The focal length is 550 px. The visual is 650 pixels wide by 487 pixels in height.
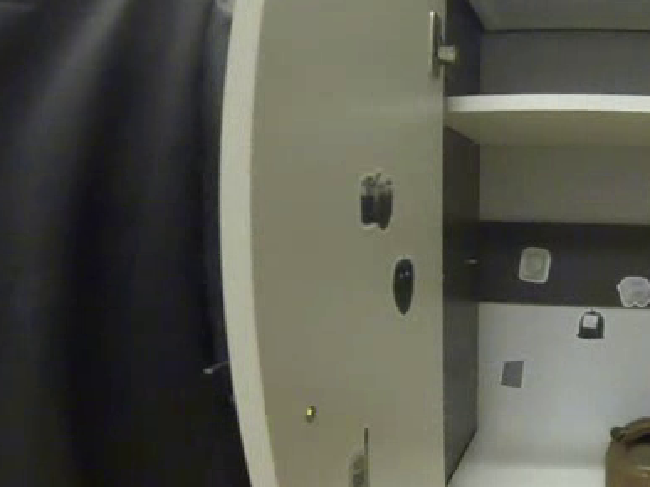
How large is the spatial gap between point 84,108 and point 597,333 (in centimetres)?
73.6

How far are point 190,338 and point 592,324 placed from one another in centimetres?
56.3

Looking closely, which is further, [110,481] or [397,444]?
[110,481]

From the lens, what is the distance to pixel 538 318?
62.4 cm

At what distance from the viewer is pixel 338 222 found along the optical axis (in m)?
0.27

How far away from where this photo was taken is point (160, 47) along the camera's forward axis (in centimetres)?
73.1

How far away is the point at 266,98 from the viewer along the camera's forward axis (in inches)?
8.05

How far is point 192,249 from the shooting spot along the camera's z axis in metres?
0.79

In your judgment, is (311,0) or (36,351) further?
(36,351)

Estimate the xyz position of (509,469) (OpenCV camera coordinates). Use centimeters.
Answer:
(21.3, 31.9, 57.9)

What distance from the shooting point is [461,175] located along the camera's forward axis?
1.789 ft

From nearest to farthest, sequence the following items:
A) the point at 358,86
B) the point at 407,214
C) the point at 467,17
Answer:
the point at 358,86 < the point at 407,214 < the point at 467,17

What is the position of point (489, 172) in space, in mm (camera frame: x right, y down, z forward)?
(203, -104, 644)

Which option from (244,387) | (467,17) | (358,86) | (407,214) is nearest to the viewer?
(244,387)

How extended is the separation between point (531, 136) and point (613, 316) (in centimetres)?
27.2

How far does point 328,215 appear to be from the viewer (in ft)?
0.84

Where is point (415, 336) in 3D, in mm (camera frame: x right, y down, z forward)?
(64, 76, 377)

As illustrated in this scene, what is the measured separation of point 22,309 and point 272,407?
1.650 ft

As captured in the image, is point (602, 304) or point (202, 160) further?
point (202, 160)

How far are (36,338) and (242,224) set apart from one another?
0.52 meters

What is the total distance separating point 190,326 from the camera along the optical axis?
0.78 metres

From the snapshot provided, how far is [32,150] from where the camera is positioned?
587 millimetres

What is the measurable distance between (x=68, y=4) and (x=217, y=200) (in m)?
0.40
